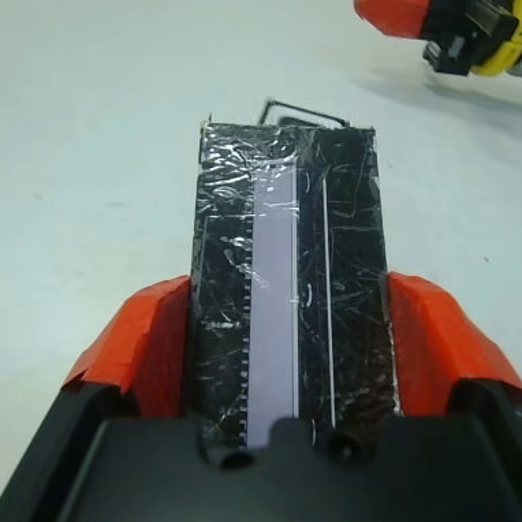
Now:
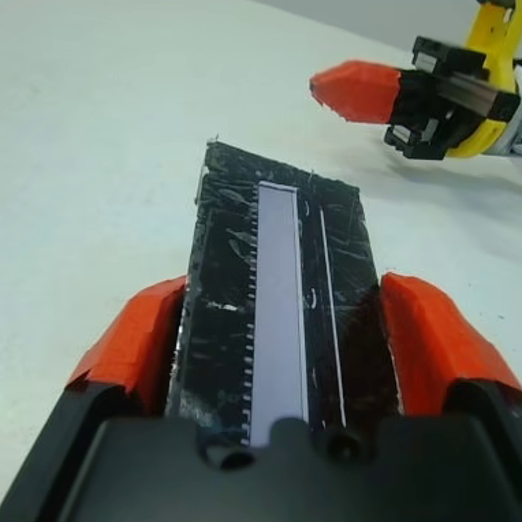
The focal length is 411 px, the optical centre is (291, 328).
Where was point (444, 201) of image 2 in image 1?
[462, 114]
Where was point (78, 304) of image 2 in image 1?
[155, 146]
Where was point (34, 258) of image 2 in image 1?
[131, 119]
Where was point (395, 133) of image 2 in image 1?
[430, 48]
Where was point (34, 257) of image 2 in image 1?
[131, 118]
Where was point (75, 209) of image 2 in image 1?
[158, 93]
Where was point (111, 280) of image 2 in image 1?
[176, 136]
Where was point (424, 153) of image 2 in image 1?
[450, 68]
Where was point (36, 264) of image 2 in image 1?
[132, 122]
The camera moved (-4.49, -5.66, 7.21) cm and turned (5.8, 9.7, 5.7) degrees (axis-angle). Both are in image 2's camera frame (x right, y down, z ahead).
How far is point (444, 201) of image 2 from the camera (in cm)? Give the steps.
Match in image 1: (462, 114)
Lens distortion: small
Corrected for the turn = (462, 114) rotated by (-5.8, -9.7, -5.7) degrees = (362, 162)
Shift in x = 362 - 444 = -82 px
Pixels from centre = 362 - 291 = 71 px
Depth = (focal length * move right - pixels from centre * move ahead) / shift = (411 * (-4.49) - 71 * 7.21) / (-82) = (-1845.39 - 511.91) / (-82) = -2357.3 / (-82) = 28.7 cm
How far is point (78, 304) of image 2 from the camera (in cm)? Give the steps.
Match in image 1: (155, 146)
Lens distortion: small
Corrected for the turn = (155, 146) rotated by (-5.8, -9.7, -5.7) degrees = (63, 200)
Shift in y = 200 - 304 = -104 px
Pixels from centre = 200 - 328 = -128 px
Depth = (focal length * move down - pixels from centre * move ahead) / shift = (411 * (-5.66) - (-128) * 7.21) / (-104) = (-2326.26 - (-922.88)) / (-104) = -1403.38 / (-104) = 13.5 cm
